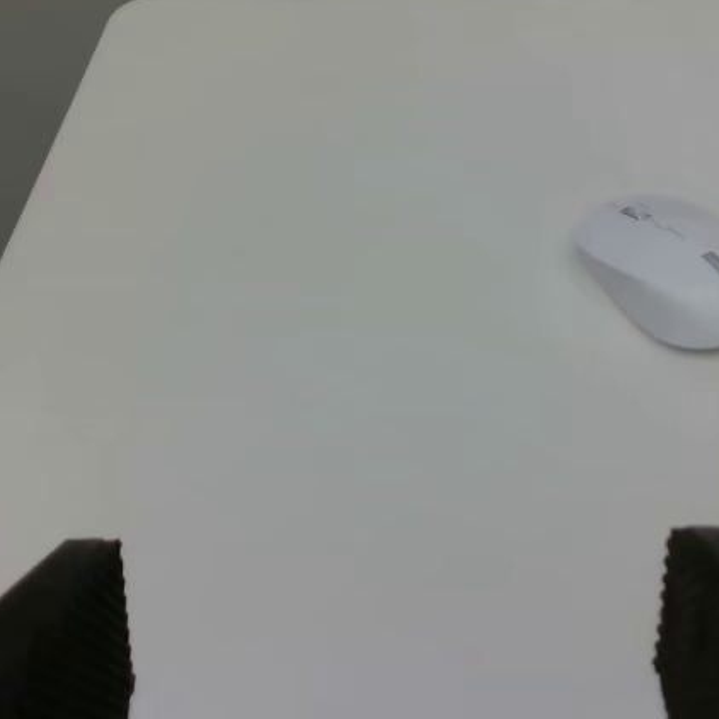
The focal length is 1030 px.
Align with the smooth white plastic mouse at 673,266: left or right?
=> right
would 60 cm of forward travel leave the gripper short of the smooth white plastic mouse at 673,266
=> no
